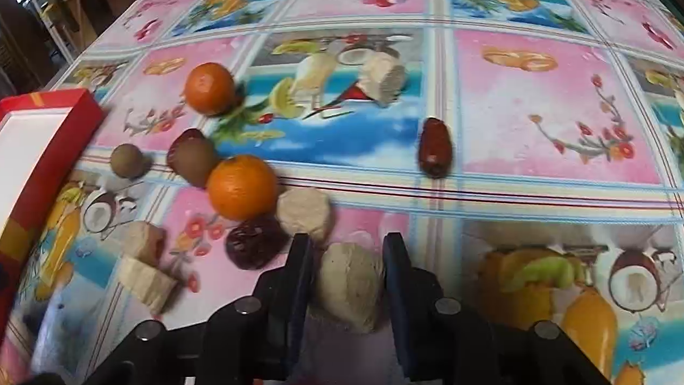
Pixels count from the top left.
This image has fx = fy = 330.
Q: Which side of the dark red wrinkled date seen at (255, 242) would I tap, right or left as seen in the image, to move it farther from the smaller brown round fruit seen at (127, 160)?
A: Left.
Q: If the lone oblong red date seen at (434, 146) slid into the smaller brown round fruit seen at (127, 160), which way would the smaller brown round fruit seen at (127, 160) get knocked from the camera's view, left or right?
A: Left.
Q: Where would you grab the brown kiwi-like fruit seen at (194, 157), its right or left side, to pull it in toward the middle of the image?
A: Right.
Q: Which of the lone oblong red date seen at (434, 146) or the brown kiwi-like fruit seen at (194, 157) would a right-to-left scan of the image pass over second?
A: The brown kiwi-like fruit.
